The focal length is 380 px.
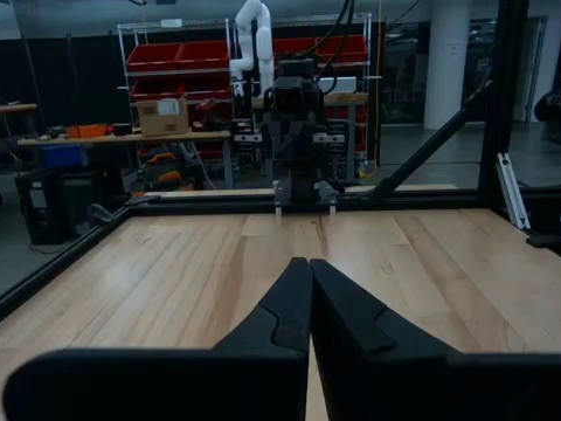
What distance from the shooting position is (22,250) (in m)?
2.71

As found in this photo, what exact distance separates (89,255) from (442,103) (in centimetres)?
504.5

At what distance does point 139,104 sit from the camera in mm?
2600

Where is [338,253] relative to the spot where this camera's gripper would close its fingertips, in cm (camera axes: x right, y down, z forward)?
(7.7, 4.4, 46.4)

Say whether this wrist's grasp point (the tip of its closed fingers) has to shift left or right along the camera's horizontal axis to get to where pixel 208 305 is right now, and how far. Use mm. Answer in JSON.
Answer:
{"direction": "left", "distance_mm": 97}

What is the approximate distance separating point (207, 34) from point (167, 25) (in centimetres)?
38.6

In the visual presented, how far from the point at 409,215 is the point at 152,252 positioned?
18.41 inches

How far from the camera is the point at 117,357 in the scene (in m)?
0.04

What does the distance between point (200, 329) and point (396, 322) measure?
1.227 feet

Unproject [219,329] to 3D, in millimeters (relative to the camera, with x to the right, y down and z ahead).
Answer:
(-66, 128, 407)

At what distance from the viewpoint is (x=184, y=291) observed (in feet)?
1.60

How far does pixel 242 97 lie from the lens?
104.45 inches

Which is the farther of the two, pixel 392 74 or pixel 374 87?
pixel 392 74

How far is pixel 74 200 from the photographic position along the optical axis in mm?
2747

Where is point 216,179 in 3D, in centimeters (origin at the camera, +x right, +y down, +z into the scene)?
(-54.5, -26.4, 324.7)

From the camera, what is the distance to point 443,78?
474.3 cm

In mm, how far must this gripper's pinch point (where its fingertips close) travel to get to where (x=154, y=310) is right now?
388

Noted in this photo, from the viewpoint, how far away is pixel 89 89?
3817 millimetres

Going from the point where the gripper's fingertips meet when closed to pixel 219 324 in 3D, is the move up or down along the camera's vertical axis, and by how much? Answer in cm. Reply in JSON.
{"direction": "down", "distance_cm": 10.6}

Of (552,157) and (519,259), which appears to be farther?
(552,157)

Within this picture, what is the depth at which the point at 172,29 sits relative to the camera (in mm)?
3769

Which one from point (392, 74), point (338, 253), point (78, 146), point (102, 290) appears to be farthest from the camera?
point (392, 74)

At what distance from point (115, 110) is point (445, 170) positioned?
10.940 ft

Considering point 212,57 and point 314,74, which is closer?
point 314,74

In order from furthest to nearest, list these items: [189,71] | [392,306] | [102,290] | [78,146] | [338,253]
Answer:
[189,71], [78,146], [338,253], [102,290], [392,306]

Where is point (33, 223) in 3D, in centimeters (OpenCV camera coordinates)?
(-183.2, 10.0, 278.2)

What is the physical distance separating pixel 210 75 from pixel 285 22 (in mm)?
878
